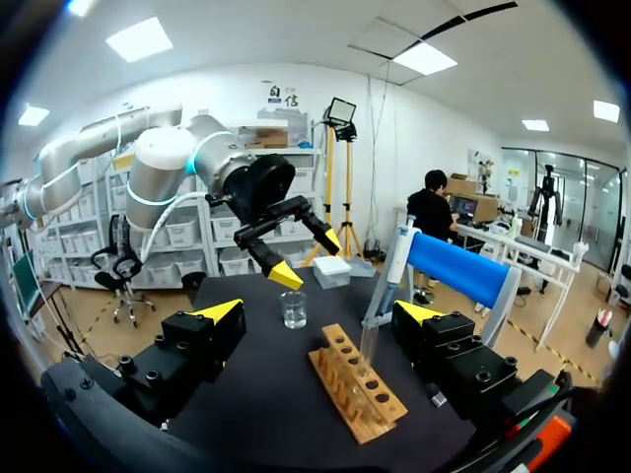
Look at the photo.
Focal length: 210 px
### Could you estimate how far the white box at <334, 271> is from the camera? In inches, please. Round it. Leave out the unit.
27

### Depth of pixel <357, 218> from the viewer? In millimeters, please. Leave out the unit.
2743

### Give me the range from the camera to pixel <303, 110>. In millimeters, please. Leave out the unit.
2205

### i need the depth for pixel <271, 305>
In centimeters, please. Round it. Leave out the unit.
59

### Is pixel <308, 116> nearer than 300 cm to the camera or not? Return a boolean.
True

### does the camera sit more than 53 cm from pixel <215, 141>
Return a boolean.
False

